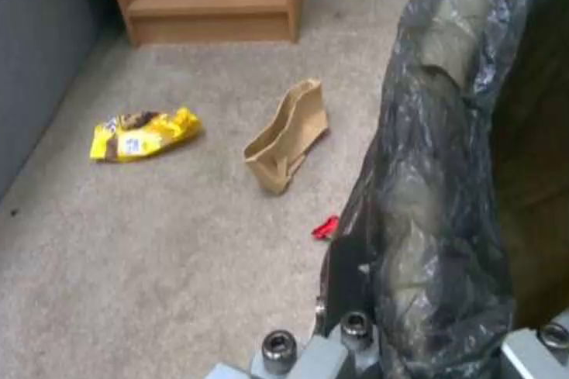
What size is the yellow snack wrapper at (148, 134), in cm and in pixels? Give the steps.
Actual size ≈ 18.8 cm
Edge pixels: (92, 143), (201, 126)
Size in pixels = sqrt((201 - 92)^2 + (143 - 126)^2) = 110 px
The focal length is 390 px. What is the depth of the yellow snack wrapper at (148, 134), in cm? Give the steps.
Distance from the camera = focal length * actual size / size in pixels = 390 * 18.8 / 110 = 66.7 cm
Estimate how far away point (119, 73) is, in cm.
83.4
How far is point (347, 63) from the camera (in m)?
0.832
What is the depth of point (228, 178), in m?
0.637
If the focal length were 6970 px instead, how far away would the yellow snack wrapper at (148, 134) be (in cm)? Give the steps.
Distance from the camera = focal length * actual size / size in pixels = 6970 * 18.8 / 110 = 1191.2 cm
